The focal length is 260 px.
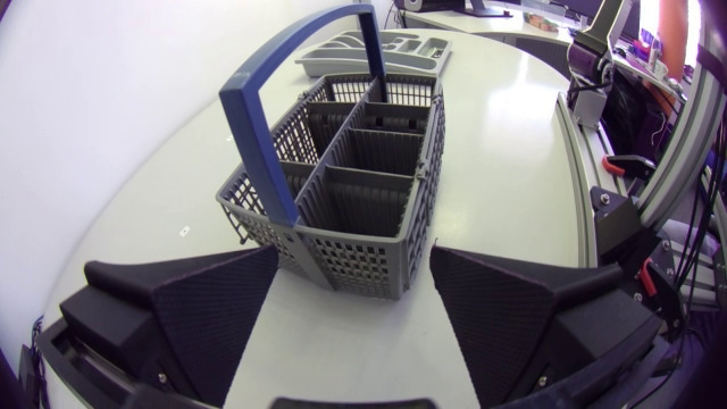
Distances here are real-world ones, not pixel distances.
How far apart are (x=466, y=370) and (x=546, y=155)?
0.326 meters

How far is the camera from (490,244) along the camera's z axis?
0.797ft

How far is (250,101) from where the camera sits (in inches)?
4.20

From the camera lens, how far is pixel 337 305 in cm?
23.0

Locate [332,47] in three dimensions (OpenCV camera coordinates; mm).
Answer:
(-60, -404, 675)

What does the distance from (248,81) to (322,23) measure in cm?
7.8

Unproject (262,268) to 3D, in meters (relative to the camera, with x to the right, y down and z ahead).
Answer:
(-0.034, 0.032, 0.090)

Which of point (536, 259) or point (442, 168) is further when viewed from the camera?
point (442, 168)

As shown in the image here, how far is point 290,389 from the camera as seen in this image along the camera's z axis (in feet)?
0.572

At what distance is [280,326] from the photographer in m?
0.221

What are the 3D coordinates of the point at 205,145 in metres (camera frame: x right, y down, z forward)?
(-0.323, -0.086, 0.494)

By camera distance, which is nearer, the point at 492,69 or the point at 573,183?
the point at 573,183

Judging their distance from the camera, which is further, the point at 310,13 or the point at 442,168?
the point at 310,13

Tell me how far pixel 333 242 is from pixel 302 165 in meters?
0.082

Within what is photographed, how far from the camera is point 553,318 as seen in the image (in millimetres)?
34

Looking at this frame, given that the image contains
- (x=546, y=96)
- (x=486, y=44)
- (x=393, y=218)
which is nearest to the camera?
(x=393, y=218)

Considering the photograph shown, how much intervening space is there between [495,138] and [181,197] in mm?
542

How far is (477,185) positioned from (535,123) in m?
0.215

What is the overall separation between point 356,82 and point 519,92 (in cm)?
38.7

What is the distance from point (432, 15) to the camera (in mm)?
1102

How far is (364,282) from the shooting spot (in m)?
0.197

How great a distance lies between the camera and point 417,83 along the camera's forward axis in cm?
28.1

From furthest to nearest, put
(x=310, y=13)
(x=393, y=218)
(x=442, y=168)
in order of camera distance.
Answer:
(x=310, y=13)
(x=442, y=168)
(x=393, y=218)
